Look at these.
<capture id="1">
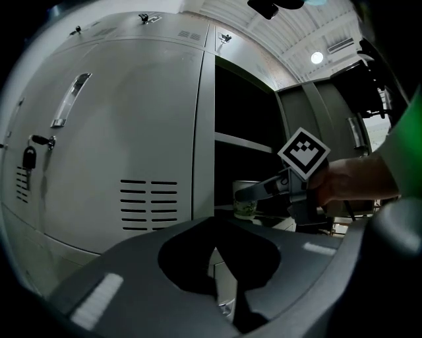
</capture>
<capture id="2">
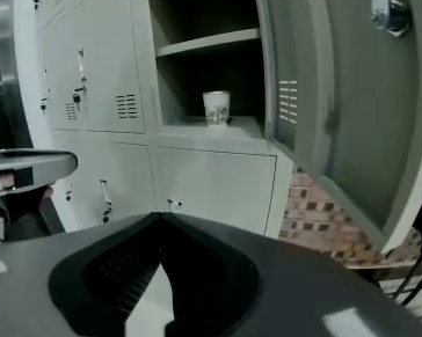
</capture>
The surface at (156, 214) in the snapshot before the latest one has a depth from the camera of 89 mm.
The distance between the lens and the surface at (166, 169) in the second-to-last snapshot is 102 mm.
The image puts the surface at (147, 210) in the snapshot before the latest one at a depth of 86 mm.
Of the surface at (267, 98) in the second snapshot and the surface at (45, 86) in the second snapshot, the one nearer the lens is the surface at (267, 98) in the second snapshot.
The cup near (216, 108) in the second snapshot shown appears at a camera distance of 400 mm.
